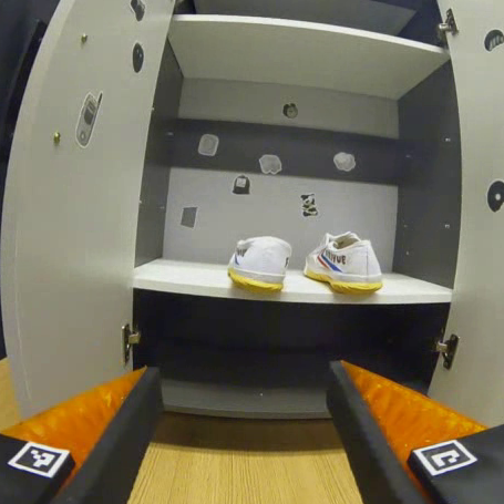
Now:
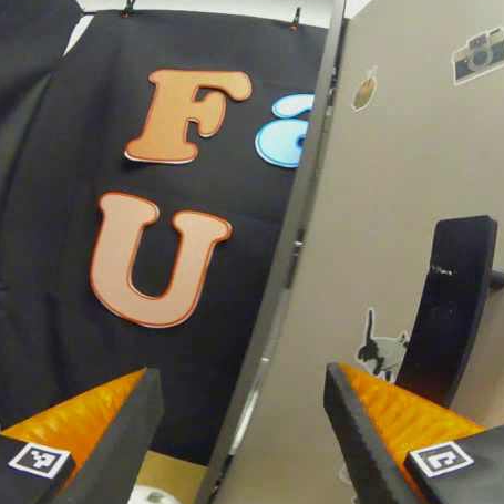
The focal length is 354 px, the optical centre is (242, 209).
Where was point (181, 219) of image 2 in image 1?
hidden
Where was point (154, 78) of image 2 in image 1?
hidden
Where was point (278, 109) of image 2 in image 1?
hidden
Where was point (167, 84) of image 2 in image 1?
hidden
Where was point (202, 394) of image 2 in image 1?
hidden
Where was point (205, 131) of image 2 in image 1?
hidden
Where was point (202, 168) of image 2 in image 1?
hidden
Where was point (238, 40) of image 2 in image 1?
out of view
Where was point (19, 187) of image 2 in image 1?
out of view
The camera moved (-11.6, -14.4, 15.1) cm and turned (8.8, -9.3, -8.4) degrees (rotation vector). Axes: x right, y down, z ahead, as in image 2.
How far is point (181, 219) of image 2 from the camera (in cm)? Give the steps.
Match in image 1: hidden, so can't triangulate
Depth ≈ 83.2 cm
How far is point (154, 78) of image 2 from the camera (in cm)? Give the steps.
Match in image 1: hidden, so can't triangulate
Depth ≈ 96.6 cm
